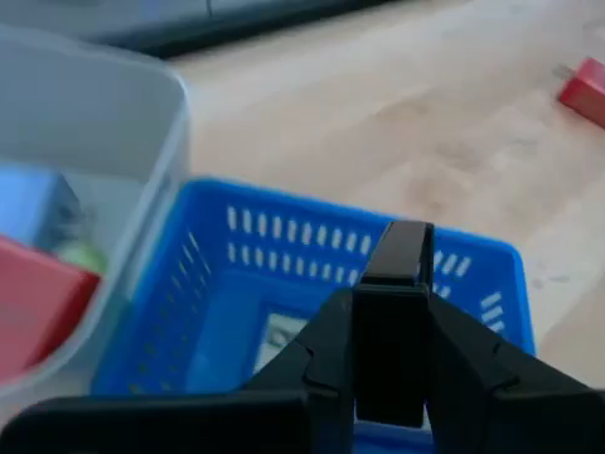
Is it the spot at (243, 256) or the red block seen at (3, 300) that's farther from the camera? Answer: spot at (243, 256)
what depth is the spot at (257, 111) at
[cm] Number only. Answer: 29.1
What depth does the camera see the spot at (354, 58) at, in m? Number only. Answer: 0.340
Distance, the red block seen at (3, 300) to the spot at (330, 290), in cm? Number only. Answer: 13.7
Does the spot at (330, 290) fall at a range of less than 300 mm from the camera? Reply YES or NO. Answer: YES.
